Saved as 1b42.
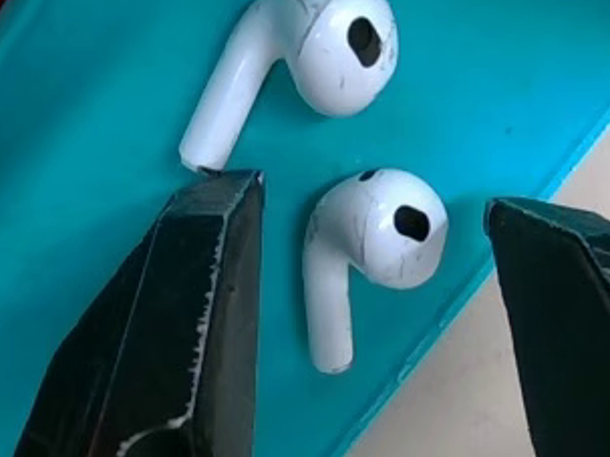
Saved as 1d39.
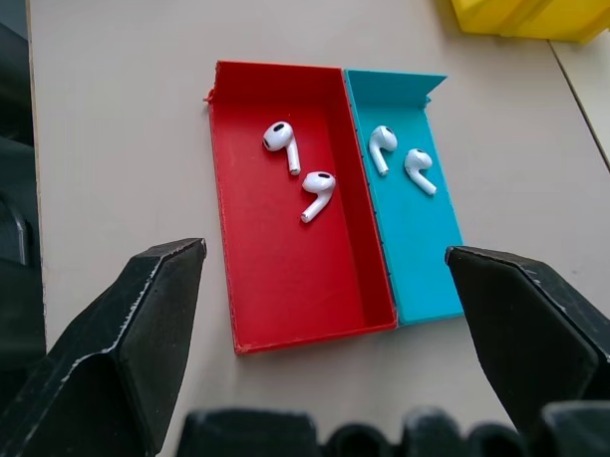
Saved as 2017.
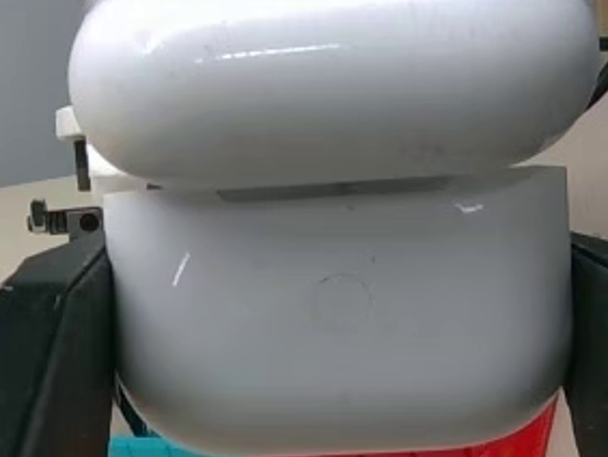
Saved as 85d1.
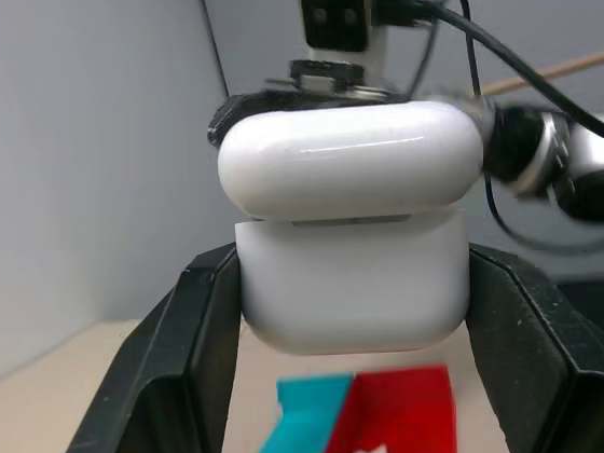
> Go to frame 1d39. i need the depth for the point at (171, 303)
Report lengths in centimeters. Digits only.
7.6
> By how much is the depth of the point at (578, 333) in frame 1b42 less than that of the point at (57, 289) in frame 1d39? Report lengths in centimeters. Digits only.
10.0
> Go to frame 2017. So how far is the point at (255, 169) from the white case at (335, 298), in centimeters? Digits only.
1.6
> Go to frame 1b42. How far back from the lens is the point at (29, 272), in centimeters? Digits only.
10.1
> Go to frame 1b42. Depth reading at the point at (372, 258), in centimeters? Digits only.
9.6
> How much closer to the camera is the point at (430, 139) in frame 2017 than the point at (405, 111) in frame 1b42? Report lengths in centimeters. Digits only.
2.4
